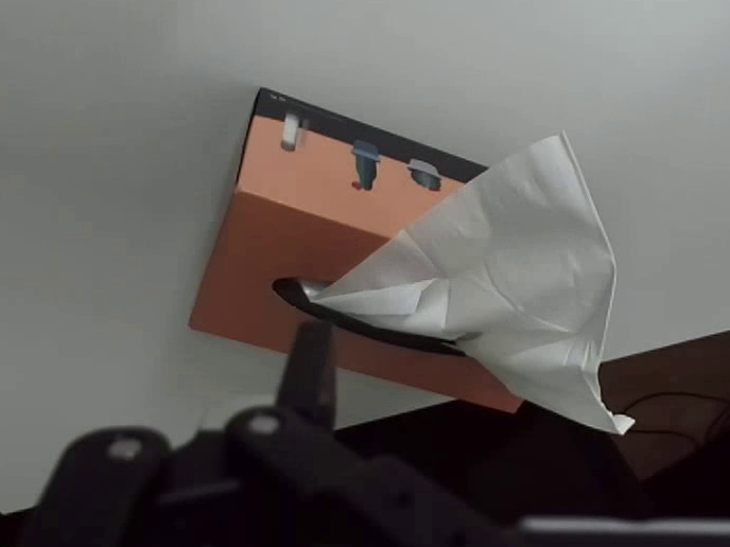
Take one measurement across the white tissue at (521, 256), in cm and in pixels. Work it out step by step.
Actual size ~ 13.3 cm
Opposite edges: (475, 357), (571, 149)
Apparent size = sqrt((571 - 475)**2 + (357 - 149)**2) = 229 px
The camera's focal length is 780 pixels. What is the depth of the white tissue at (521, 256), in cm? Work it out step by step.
Distance from the camera = focal length * actual size / apparent size = 780 * 13.3 / 229 = 45.3 cm
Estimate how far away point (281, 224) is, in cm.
44.2
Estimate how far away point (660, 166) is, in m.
0.570
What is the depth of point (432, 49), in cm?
50.6
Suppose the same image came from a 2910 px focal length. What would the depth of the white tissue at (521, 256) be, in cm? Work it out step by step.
Distance from the camera = focal length * actual size / apparent size = 2910 * 13.3 / 229 = 169.0 cm
